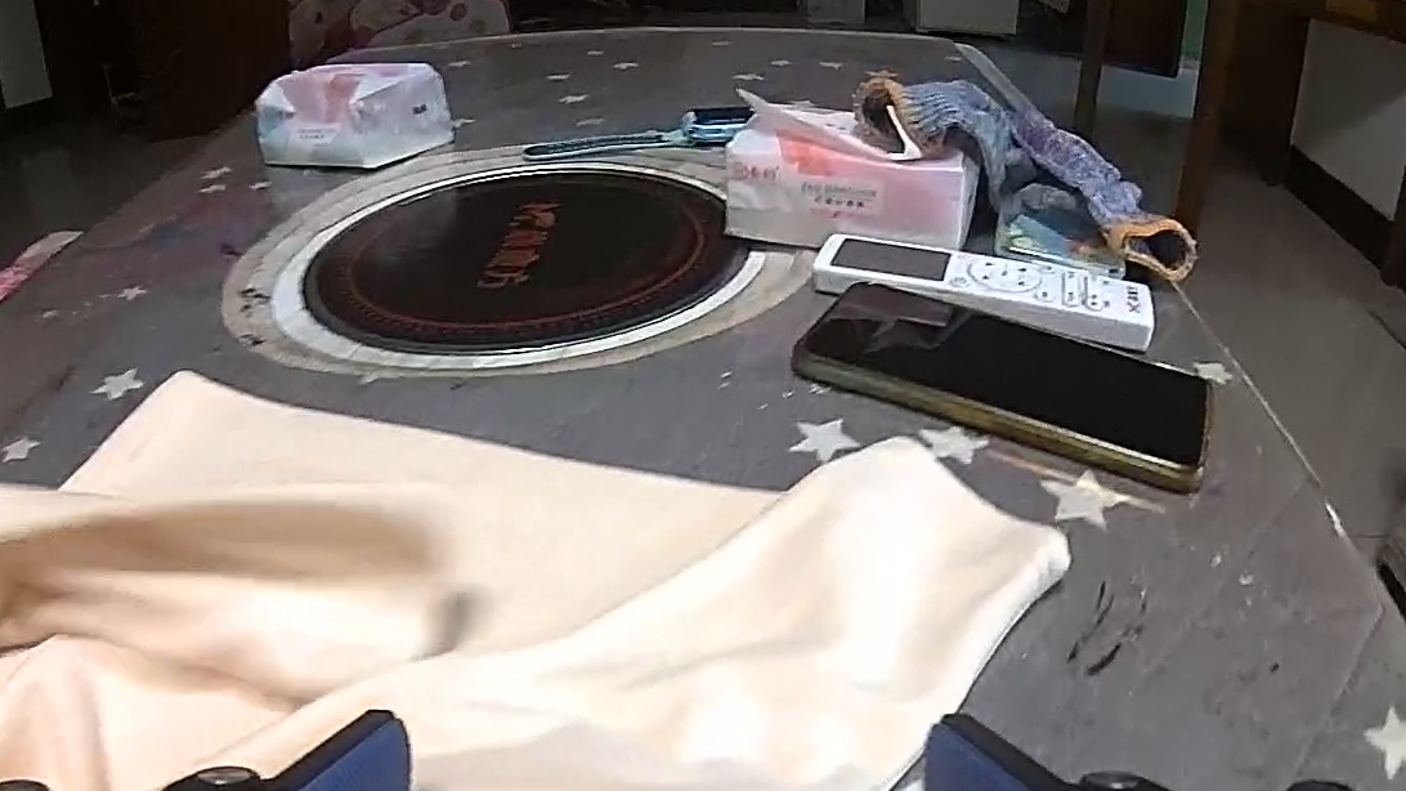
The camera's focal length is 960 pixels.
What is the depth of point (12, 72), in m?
3.597
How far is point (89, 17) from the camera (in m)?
3.373
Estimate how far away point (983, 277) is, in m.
0.406
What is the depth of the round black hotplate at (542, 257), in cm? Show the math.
Physical size ≈ 22.4 cm
Endpoints: (303, 282), (726, 238)
Size in the image = √((726 - 303)² + (282 - 238)²) = 425 px
Depth = focal length · physical size / size in the image = 960 · 22.4 / 425 = 50.6 cm
